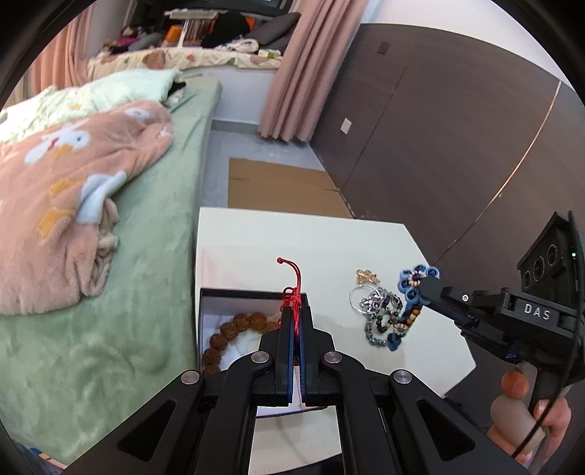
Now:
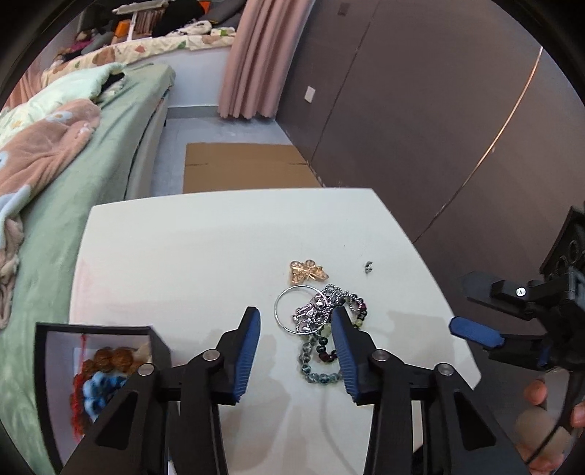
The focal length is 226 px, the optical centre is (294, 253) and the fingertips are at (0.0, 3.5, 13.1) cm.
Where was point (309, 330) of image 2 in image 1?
[371, 312]
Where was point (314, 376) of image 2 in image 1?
[374, 339]
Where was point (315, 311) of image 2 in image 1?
[373, 301]
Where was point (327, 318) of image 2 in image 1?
[381, 305]
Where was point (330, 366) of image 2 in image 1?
[383, 335]
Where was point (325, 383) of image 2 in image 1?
[380, 345]
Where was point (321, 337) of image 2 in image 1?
[378, 316]
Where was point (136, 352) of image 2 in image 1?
[271, 316]
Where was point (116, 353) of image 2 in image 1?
[253, 317]
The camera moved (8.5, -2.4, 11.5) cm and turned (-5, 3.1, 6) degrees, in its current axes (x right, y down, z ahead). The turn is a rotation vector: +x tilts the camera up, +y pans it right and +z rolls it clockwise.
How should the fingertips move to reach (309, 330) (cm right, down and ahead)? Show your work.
In image 1: (371, 312)
Lens distortion: too large to triangulate
Depth ≈ 19.6 cm
Right of the camera ≈ 1.4 cm
Down from the camera ≈ 7.0 cm
Offset = (right, down, depth) - fingertips = (1.4, 7.0, 19.6) - (0.0, 3.5, 13.1) = (1.4, 3.5, 6.5) cm
Would closing now pinch that exact spot? no
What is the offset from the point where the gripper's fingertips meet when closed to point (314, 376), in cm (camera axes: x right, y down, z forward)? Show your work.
In image 1: (374, 339)
Lens distortion: large, but it mostly cancels out here
With the camera's turn undone = (374, 339) rotated by (5, -3.1, -6) degrees = (366, 308)
Parallax in y = 308 - 376 = -68 px
Pixels from centre = 308 - 253 = 55 px
Depth = (focal length × move down - pixels from centre × move ahead) / parallax = (226 × (-2.4) - 55 × 11.5) / (-68) = (-542.4 - 632.5) / (-68) = -1174.9 / (-68) = 17.3 cm
Right of the camera ≈ 1.7 cm
Down from the camera ≈ 10.6 cm
Offset = (right, down, depth) - fingertips = (1.7, 10.6, 17.3) - (0.0, 3.5, 13.1) = (1.7, 7.1, 4.2) cm
Would closing now pinch that exact spot? no
